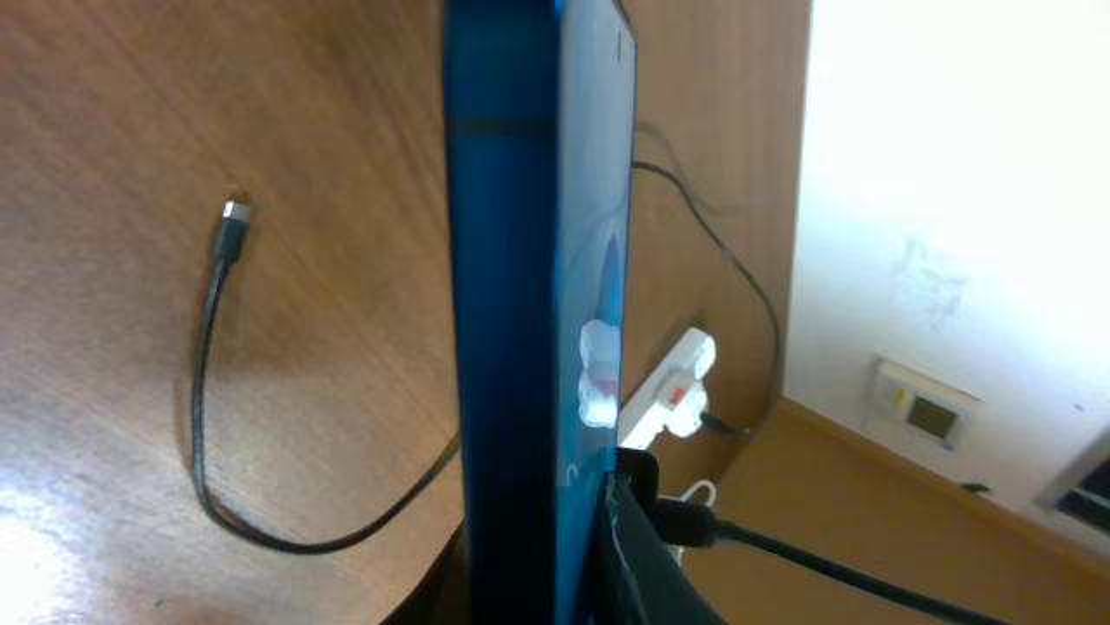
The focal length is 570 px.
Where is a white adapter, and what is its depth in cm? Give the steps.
Location: (668, 401)
Edges: (649, 377), (700, 419)
Span in the image = √((700 − 649)² + (419 − 377)²) = 66 px
True span ≈ 6.5 cm
Depth = focal length × true span ÷ span in the image = 570 × 6.5 ÷ 66 = 56.1 cm
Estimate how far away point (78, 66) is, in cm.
18.2
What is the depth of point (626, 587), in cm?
6.6
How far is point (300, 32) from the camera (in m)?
0.223
